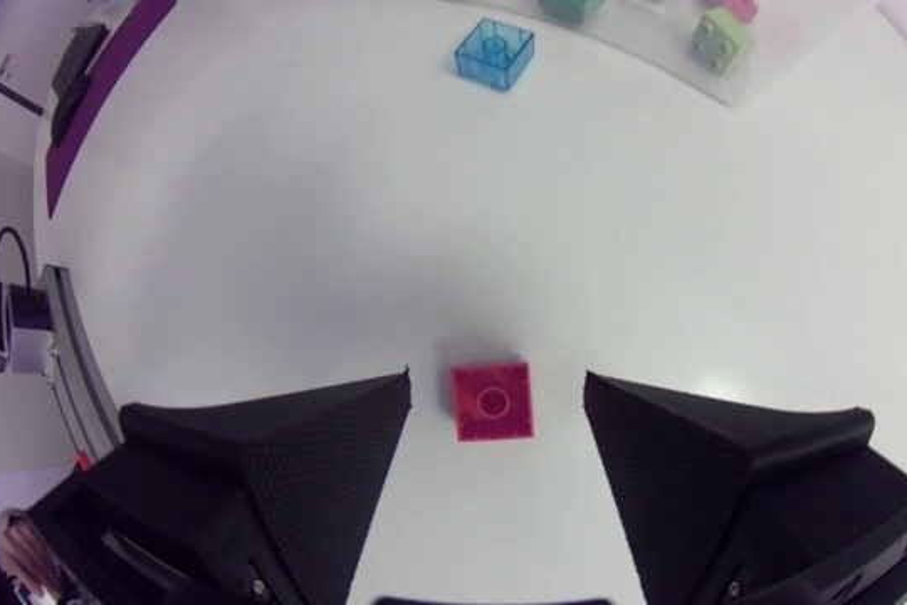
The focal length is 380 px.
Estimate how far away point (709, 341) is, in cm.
16.9
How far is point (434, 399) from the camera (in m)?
0.173
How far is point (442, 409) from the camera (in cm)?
17.2
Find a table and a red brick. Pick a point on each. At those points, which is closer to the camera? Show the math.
Table: at (738, 252), depth ≈ 17.3 cm
Red brick: at (491, 404), depth ≈ 15.2 cm
Depths: 15.2 < 17.3
Closer: red brick
